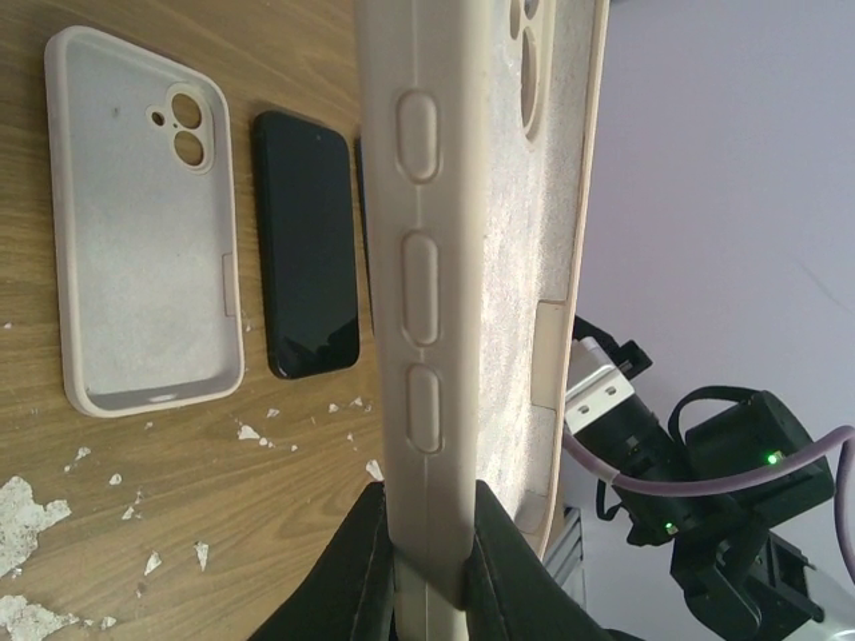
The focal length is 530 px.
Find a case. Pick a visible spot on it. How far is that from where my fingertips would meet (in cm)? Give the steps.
Where the fingertips would meet: pixel (429, 513), depth: about 9.5 cm
Case: pixel (143, 217), depth: about 22.1 cm
Ahead = object depth - fingertip depth = 22.1 - 9.5 = 12.6 cm
Right of the fingertips: about -12.1 cm
Down from the fingertips: about -8.1 cm
Total distance = sqrt(ahead^2 + right^2 + down^2) = sqrt(12.6^2 + (-12.1)^2 + (-8.1)^2) = 19.3 cm
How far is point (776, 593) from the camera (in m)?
0.34
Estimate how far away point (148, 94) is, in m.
0.23
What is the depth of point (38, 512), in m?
0.19
